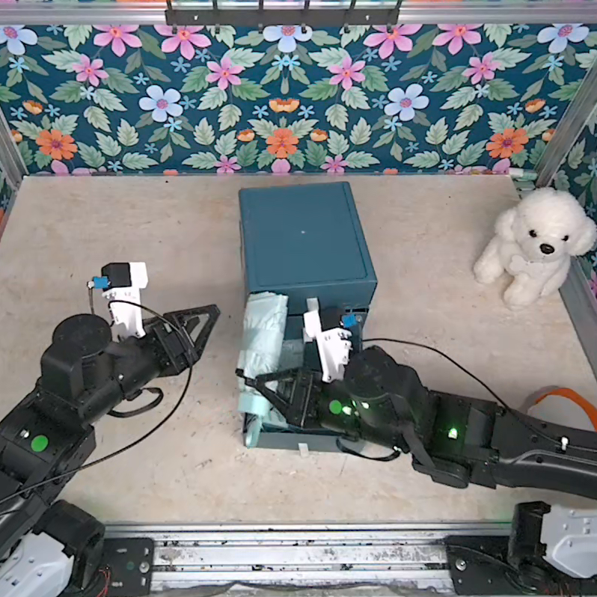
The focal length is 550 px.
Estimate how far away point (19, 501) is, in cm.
48.5
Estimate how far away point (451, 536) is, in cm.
77.2
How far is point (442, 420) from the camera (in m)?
0.566
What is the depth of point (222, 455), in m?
0.852
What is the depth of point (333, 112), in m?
1.141
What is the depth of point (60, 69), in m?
1.053
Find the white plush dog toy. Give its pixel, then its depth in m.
(536, 242), 0.906 m
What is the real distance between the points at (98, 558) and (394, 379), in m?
0.446
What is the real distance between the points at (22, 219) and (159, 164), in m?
0.313
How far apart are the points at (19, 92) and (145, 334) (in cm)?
69.3
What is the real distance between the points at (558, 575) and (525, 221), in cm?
51.4
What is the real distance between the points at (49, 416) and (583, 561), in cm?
59.6
